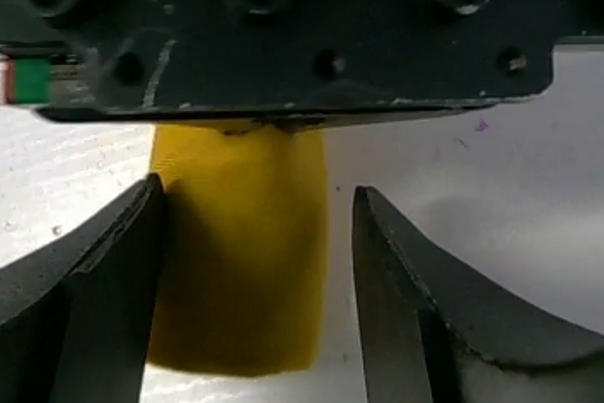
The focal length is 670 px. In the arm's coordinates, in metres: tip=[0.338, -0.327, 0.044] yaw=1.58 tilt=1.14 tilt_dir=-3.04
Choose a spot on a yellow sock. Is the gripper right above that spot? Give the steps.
Yellow sock: pixel (248, 231)
Going straight down, the gripper lands at: (259, 194)
Offset right in the picture ≈ 0.000 m
Offset up in the picture ≈ -0.009 m
Picture right, in the arm's axes = (cos(yaw), sin(yaw)) = (cos(1.58), sin(1.58)) = (-0.009, 1.000)
Picture up, in the arm's axes = (-sin(yaw), cos(yaw)) = (-1.000, -0.009)
Move = offset right * picture right + offset up * picture up = 0.000 * (-0.009, 1.000) + (-0.009) * (-1.000, -0.009) = (0.009, 0.000) m
New position = tip + move = (0.338, -0.327) + (0.009, 0.000) = (0.347, -0.327) m
Distance to move = sqrt(0.009^2 + 0.000^2) = 0.009 m
Lined up (within 0.02 m)? 0.009 < 0.02, so yes
